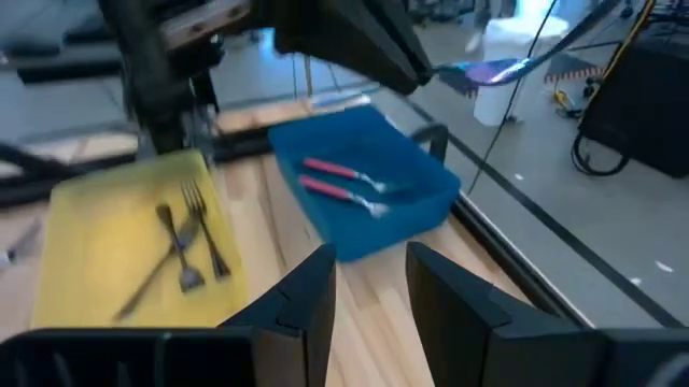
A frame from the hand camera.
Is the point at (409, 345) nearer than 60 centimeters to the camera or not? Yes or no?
Yes.
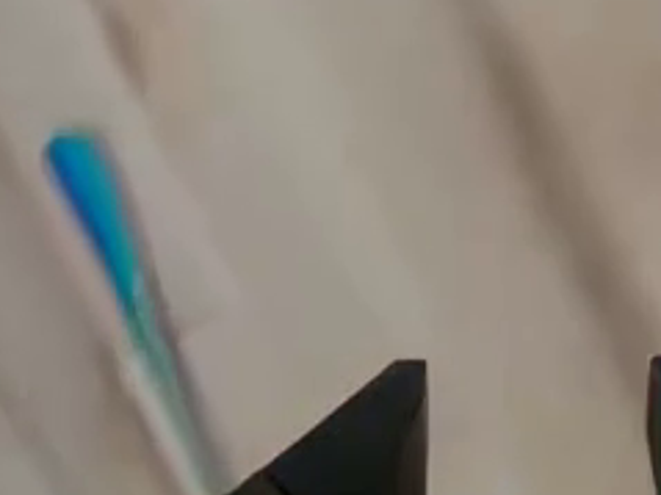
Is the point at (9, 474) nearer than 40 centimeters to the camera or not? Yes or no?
Yes.
